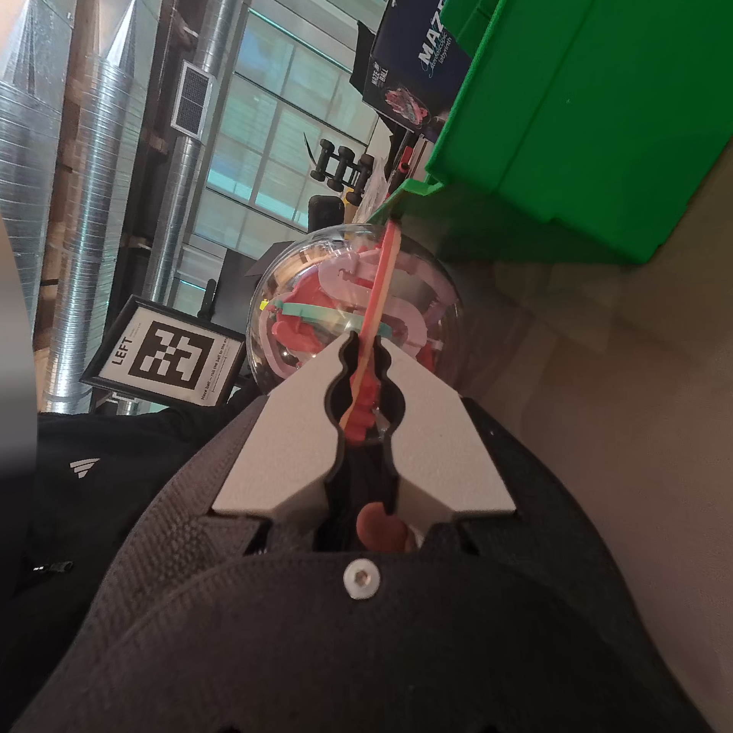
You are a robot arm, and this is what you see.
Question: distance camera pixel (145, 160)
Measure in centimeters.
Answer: 372.3 cm

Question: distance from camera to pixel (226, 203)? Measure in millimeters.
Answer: 4765 mm

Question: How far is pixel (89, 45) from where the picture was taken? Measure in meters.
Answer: 2.395 m

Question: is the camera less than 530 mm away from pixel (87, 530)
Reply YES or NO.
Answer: YES

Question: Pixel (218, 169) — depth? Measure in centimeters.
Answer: 460.7 cm

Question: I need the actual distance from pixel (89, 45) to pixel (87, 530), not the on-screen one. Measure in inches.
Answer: 153.2 in

